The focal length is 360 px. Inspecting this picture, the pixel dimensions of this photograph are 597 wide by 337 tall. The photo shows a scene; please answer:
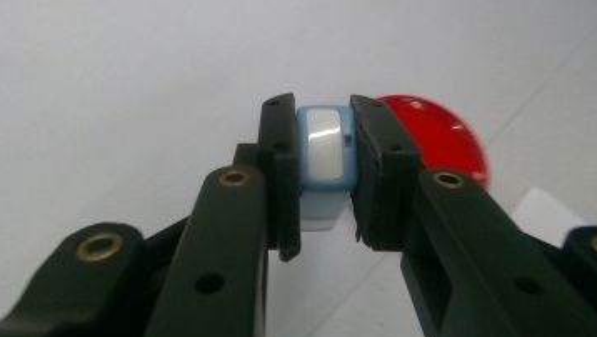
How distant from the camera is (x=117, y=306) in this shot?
0.175ft

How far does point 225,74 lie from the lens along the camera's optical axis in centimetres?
20.9

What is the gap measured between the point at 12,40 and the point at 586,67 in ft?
1.208

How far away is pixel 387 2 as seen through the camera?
25.7 centimetres

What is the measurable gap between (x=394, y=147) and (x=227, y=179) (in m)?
0.040

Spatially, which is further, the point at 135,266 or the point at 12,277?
the point at 12,277

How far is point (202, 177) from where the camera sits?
0.178m

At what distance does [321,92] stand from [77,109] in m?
0.133

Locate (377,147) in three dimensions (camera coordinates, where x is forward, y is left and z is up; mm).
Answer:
(87, -19, 5)

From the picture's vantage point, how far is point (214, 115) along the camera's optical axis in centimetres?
19.6

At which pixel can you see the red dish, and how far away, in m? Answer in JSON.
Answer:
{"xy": [444, 139], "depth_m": 0.189}

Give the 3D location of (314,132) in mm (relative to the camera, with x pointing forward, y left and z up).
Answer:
(105, -5, 10)

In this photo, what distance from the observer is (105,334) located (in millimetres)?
51

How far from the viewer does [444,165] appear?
0.596 feet

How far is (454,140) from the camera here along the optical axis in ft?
0.621

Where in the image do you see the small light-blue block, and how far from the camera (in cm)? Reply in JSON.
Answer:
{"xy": [326, 155], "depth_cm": 10.3}

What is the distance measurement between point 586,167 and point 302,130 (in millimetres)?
194

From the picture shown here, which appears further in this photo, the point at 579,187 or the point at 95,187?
the point at 579,187

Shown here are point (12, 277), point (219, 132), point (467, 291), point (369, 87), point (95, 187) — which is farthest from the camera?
point (369, 87)
